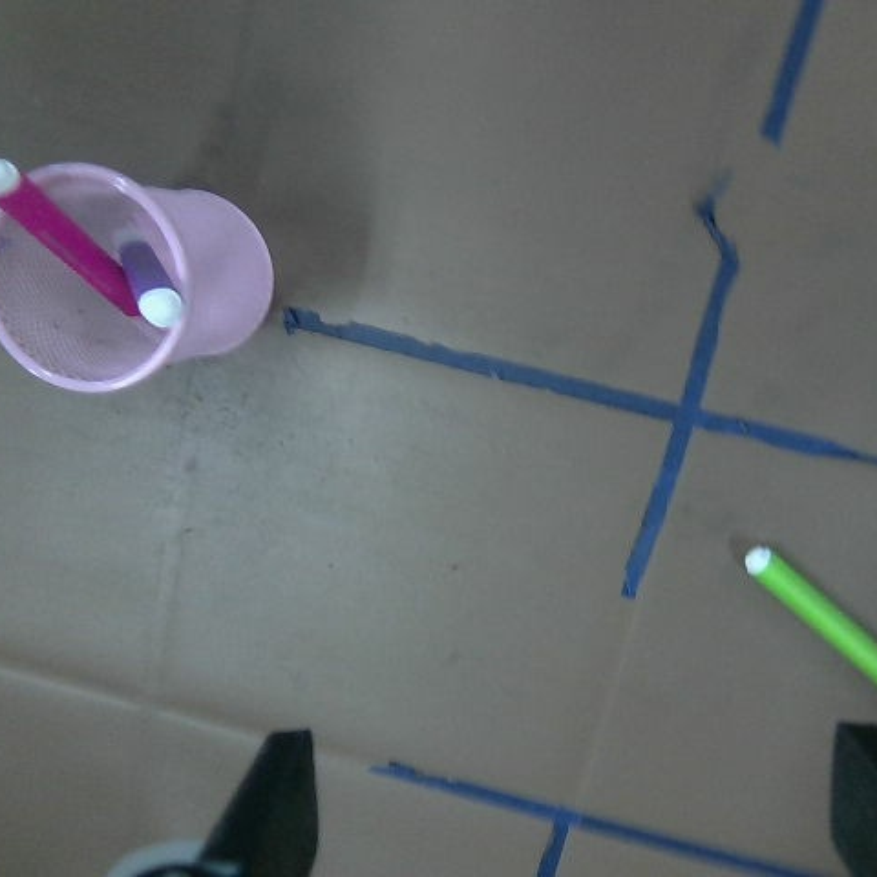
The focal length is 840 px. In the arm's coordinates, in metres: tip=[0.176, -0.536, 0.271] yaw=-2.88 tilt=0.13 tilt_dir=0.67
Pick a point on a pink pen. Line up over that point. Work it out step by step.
Pink pen: pixel (13, 192)
Where the gripper would land: (593, 477)
Gap right in the picture: about -0.211 m
Gap up in the picture: about 0.129 m
Picture right, in the arm's axes = (cos(yaw), sin(yaw)) = (cos(-2.88), sin(-2.88)) = (-0.966, -0.259)
Picture up, in the arm's axes = (-sin(yaw), cos(yaw)) = (0.259, -0.966)
Move = gap right * picture right + gap up * picture up = -0.211 * (-0.966, -0.259) + 0.129 * (0.259, -0.966) = (0.237, -0.070) m
New position = tip + move = (0.176, -0.536) + (0.237, -0.070) = (0.413, -0.606) m
Distance to move = sqrt(0.237^2 + (-0.070)^2) = 0.247 m
Lined up to begin with (within 0.02 m)? 0.247 >= 0.02, so no
